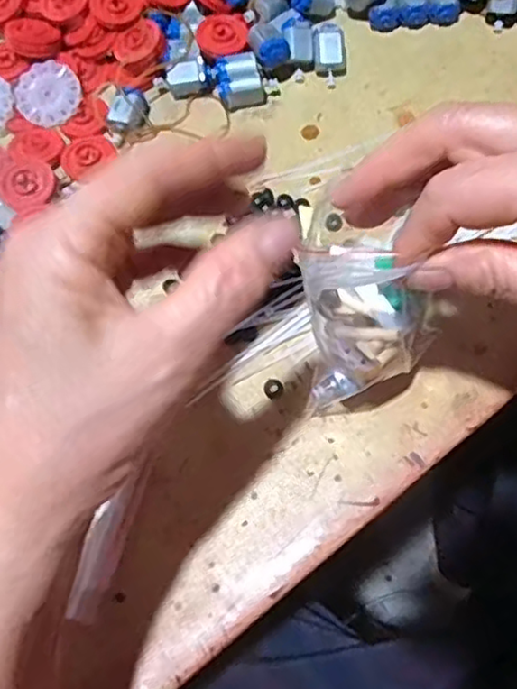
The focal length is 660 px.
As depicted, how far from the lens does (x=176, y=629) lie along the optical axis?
1.000ft

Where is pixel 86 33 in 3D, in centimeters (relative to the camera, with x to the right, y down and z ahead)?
(-11.0, -19.8, 40.9)

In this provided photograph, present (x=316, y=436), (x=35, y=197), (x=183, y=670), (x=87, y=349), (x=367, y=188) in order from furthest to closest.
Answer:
(x=35, y=197) > (x=316, y=436) > (x=183, y=670) > (x=367, y=188) > (x=87, y=349)

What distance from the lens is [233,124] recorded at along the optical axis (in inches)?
15.59

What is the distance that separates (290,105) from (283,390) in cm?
18.5

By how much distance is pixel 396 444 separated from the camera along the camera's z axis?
32.2 cm

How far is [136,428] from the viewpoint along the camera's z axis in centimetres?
18.9

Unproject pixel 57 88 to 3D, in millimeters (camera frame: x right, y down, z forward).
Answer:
(-124, -157, 398)

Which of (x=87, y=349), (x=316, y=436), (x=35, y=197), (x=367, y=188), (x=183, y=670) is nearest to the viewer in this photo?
(x=87, y=349)

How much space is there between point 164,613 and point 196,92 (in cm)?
29.4

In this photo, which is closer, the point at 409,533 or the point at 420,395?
the point at 420,395

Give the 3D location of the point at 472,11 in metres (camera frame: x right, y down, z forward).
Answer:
(0.141, -0.220, 0.414)

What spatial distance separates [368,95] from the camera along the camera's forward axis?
401mm

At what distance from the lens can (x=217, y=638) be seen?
0.992 feet

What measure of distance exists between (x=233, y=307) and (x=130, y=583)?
0.18 metres

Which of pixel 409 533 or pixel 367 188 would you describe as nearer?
pixel 367 188

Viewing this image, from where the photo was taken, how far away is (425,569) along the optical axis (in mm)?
942

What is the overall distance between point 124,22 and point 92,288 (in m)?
0.29

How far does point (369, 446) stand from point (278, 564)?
0.228ft

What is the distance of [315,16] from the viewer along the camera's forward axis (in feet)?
1.36

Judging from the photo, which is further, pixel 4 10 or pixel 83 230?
pixel 4 10

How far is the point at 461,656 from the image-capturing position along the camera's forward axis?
43.0 cm

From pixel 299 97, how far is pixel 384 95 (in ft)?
0.18
